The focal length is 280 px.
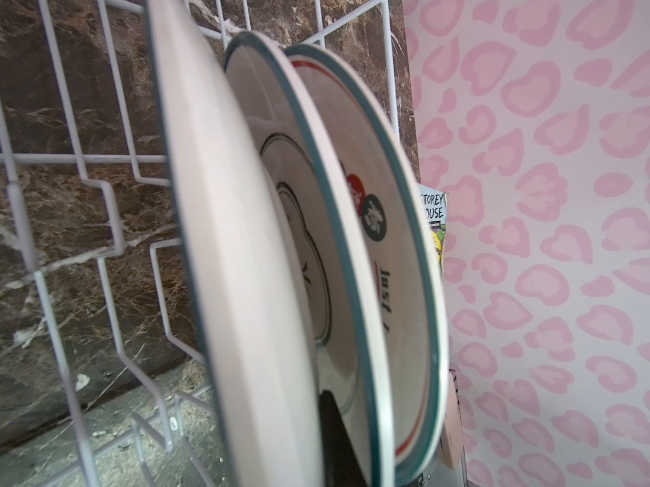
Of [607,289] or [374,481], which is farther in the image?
[607,289]

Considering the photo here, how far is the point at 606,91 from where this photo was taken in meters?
0.422

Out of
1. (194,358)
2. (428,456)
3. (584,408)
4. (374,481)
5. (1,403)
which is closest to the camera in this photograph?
(374,481)

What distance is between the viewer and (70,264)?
153 millimetres

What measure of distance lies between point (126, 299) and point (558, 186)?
1.944ft

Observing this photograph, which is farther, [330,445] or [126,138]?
[126,138]

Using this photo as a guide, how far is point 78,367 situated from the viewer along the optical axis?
155mm

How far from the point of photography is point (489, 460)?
667mm

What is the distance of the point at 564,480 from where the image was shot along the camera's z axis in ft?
1.909

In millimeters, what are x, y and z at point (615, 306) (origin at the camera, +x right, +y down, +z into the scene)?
(448, 92, 476)

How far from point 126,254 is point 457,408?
61.5 cm

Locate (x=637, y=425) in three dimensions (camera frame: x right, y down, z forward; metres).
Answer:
(0.500, 0.273, 0.496)

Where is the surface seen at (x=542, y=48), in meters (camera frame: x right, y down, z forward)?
(0.319, -0.270, 0.447)

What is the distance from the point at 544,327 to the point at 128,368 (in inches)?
25.02

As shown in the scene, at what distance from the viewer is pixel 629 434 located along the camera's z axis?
0.504 metres

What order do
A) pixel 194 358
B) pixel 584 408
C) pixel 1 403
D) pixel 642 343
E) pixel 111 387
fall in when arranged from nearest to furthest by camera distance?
pixel 1 403 < pixel 111 387 < pixel 194 358 < pixel 642 343 < pixel 584 408

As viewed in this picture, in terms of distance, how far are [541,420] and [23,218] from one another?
2.612 feet

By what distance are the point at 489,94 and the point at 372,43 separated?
231 millimetres

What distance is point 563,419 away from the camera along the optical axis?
0.556 meters

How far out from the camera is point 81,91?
0.516 ft

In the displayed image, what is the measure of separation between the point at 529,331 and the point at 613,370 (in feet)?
0.374

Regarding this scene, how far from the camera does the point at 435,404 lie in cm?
8.3
